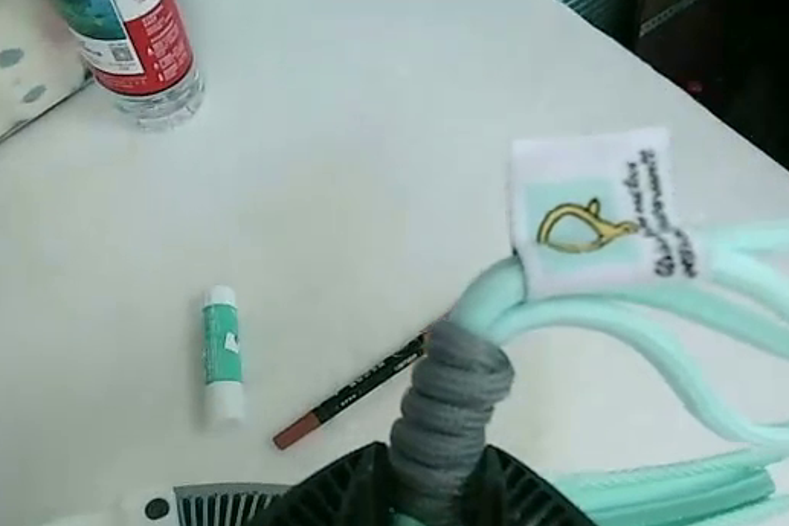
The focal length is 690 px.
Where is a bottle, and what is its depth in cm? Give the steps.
Location: (135, 43)
Edge pixels: (90, 68), (182, 20)
Size in pixels = sqrt((182 - 90)**2 + (68 - 20)**2) = 104 px
Physical size ~ 5.9 cm
Depth = focal length * physical size / size in pixels = 690 * 5.9 / 104 = 39.1 cm
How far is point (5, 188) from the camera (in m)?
0.410
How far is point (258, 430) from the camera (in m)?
0.363
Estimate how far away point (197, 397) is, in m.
0.369
